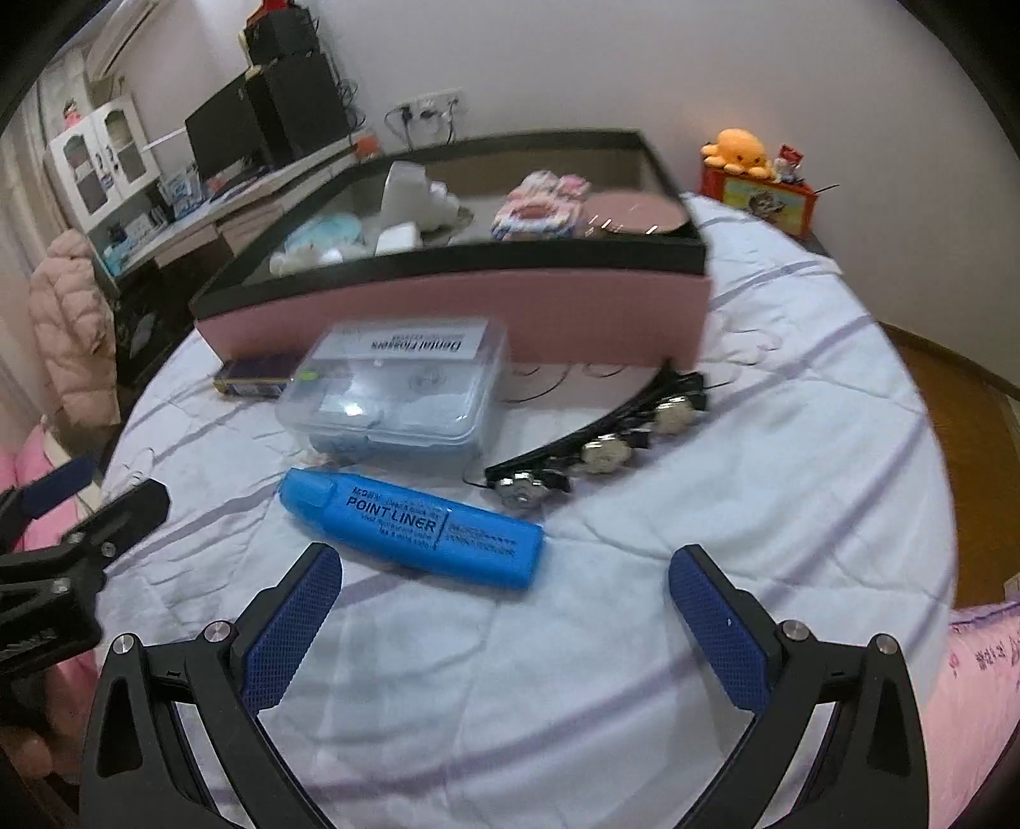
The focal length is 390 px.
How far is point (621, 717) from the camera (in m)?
0.08
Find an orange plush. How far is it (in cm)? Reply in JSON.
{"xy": [743, 150], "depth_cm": 66.2}
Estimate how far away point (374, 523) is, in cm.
12.2
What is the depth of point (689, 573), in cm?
9.3
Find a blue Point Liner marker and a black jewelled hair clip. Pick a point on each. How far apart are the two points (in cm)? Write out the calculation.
Blue Point Liner marker: at (415, 530), depth ≈ 11.9 cm
Black jewelled hair clip: at (600, 447), depth ≈ 12.6 cm
Difference across the image ≈ 6.5 cm
Depth difference = 12.6 − 11.9 = 0.7 cm
Total distance = √(difference across the image² + depth difference²) = √(6.5² + 0.7²) = 6.5 cm
